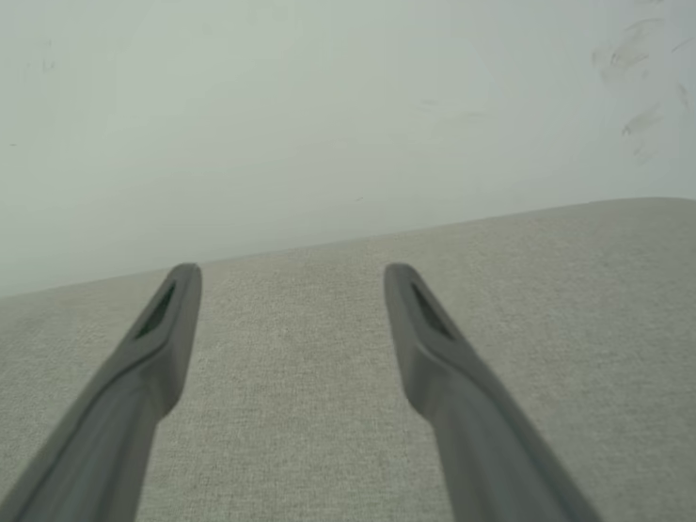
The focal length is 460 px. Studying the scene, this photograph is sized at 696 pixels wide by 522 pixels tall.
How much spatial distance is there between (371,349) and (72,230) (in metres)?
0.596

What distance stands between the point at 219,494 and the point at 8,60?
2.147ft

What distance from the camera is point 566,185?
679mm

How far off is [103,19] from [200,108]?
0.166 m

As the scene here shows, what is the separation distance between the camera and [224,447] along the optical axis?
0.875ft

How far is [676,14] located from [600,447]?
0.572 m

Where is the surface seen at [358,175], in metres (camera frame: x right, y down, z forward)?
(0.014, -0.123, 0.661)

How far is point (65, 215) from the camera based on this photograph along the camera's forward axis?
67.7cm

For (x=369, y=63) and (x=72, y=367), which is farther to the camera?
(x=369, y=63)

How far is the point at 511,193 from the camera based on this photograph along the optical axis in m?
0.682

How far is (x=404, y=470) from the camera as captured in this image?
0.246 metres

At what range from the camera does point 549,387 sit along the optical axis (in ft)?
0.933

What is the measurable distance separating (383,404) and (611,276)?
8.47 inches

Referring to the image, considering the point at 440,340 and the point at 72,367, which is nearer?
the point at 440,340

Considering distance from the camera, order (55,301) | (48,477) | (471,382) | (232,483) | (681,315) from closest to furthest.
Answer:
1. (48,477)
2. (471,382)
3. (232,483)
4. (681,315)
5. (55,301)

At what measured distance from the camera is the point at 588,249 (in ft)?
1.364

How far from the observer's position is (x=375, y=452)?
0.839 ft

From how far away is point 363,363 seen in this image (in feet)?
1.030

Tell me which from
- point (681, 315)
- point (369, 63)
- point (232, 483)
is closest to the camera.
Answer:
point (232, 483)

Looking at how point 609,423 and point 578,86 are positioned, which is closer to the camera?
point 609,423

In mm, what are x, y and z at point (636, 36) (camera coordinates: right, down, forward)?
(349, -274, 586)

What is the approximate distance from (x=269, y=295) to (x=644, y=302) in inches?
11.17

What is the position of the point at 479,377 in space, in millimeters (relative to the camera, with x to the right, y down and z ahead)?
(21, 19, 80)
